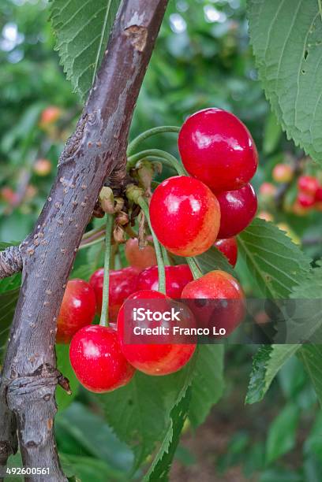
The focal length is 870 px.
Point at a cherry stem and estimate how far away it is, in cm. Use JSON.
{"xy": [106, 272], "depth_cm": 24.4}
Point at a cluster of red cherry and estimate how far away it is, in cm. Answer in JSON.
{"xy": [182, 236], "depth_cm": 23.0}
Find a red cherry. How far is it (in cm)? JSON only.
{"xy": [153, 351], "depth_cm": 22.6}
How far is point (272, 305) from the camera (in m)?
0.267
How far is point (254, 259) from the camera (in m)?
0.276
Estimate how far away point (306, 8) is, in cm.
24.1
